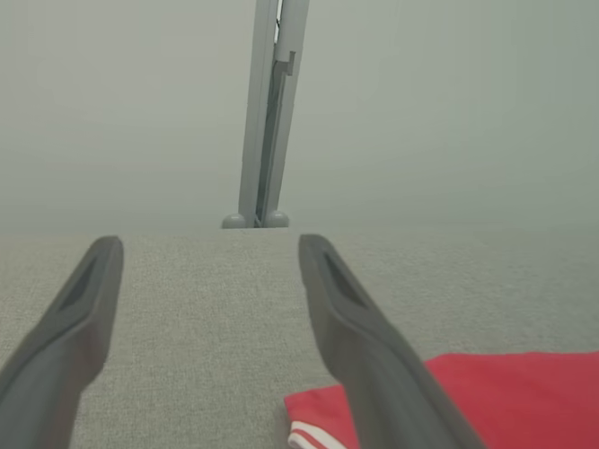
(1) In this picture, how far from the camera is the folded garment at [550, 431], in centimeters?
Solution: The camera is 23.2 centimeters from the folded garment at [550, 431].
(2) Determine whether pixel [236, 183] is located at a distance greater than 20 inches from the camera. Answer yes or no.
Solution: yes
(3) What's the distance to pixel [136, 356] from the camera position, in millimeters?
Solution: 258 millimeters, roughly.
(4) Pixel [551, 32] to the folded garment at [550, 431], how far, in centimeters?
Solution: It comes to 68.3 centimeters.
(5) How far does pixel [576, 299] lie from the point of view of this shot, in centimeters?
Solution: Pixel [576, 299] sits about 40.2 centimeters away.
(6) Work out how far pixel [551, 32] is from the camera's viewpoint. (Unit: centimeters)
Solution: Approximately 72.7 centimeters.
